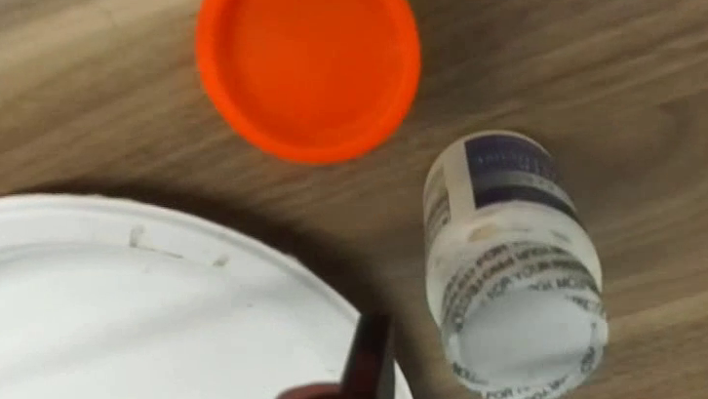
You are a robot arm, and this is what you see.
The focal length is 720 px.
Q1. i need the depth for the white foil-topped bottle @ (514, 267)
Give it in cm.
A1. 15.8

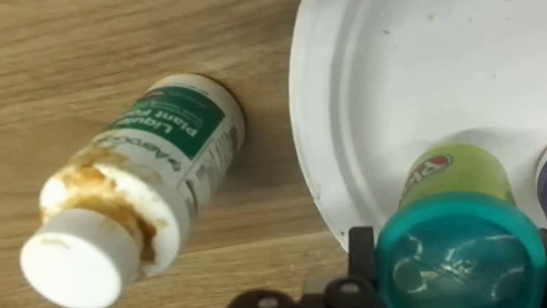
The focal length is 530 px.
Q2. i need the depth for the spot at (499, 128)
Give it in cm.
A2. 19.9

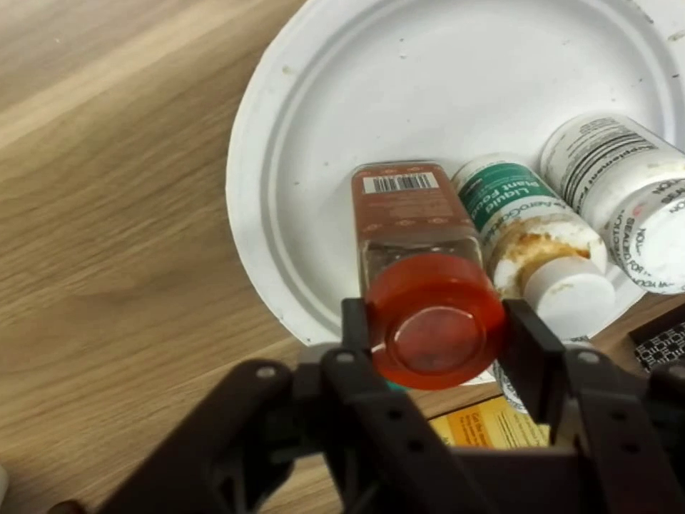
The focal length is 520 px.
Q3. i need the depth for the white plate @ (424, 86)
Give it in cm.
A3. 22.6

